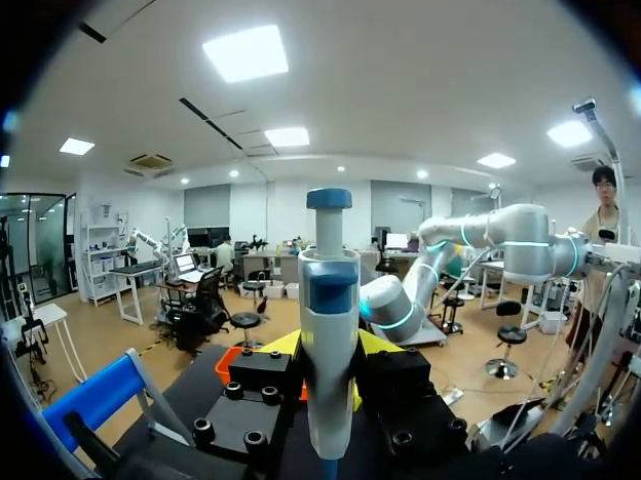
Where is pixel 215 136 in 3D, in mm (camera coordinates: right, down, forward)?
(-1541, -1521, 2665)

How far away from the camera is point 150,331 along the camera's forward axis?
197.9 centimetres

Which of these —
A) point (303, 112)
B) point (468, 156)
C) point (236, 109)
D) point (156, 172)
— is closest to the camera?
point (236, 109)

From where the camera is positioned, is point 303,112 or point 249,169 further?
point 249,169

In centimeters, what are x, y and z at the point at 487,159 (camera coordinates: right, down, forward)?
(302.8, -153.7, 293.2)

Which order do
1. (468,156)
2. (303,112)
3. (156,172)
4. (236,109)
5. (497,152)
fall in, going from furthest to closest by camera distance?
1. (156,172)
2. (468,156)
3. (497,152)
4. (303,112)
5. (236,109)

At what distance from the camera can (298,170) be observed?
4.577m

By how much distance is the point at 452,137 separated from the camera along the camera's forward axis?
251.5cm

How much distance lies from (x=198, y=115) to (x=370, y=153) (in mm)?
2907

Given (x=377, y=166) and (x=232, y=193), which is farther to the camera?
(x=232, y=193)

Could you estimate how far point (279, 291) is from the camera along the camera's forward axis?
12.225 feet

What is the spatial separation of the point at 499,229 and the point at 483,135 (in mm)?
2943

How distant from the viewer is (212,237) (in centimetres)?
550.7

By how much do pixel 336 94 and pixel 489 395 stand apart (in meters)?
3.121

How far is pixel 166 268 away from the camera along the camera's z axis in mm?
2380

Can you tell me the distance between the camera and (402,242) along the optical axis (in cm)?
521.0

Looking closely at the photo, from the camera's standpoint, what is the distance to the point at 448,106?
5.739 ft

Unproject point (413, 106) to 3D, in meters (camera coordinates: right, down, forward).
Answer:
(1.012, -1.514, 1.937)

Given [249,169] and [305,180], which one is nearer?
[249,169]

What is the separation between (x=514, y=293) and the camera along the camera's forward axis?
3.053 meters

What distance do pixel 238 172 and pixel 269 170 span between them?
695mm

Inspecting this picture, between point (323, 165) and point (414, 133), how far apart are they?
6.607 feet

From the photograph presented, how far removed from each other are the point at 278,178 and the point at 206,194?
2.183m
